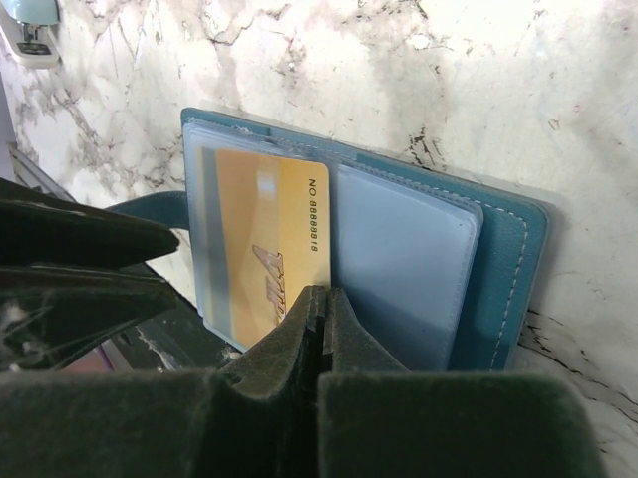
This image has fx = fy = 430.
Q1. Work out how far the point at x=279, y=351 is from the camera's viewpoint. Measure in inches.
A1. The depth is 3.5 in.

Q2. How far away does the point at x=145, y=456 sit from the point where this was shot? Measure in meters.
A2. The camera is 0.030 m from the point at x=145, y=456.

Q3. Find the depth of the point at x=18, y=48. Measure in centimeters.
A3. Looks like 33.2 cm.

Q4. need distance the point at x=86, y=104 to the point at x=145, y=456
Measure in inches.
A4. Around 13.9 in.

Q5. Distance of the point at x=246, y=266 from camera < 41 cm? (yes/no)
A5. yes

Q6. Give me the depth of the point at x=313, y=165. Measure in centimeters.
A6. The camera is 13.8 cm from the point at x=313, y=165.

